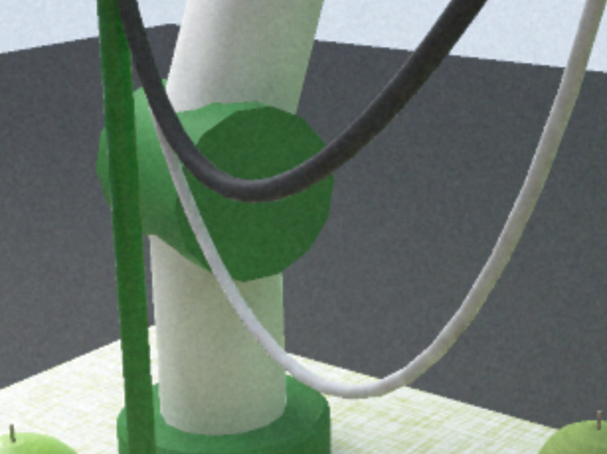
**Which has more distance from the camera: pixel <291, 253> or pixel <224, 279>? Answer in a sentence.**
Pixel <291, 253> is more distant.

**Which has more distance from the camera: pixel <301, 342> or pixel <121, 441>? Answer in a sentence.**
Pixel <301, 342> is more distant.

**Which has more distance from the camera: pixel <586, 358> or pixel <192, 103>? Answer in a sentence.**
Pixel <586, 358> is more distant.

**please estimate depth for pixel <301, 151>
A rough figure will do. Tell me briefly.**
Approximately 741 mm.

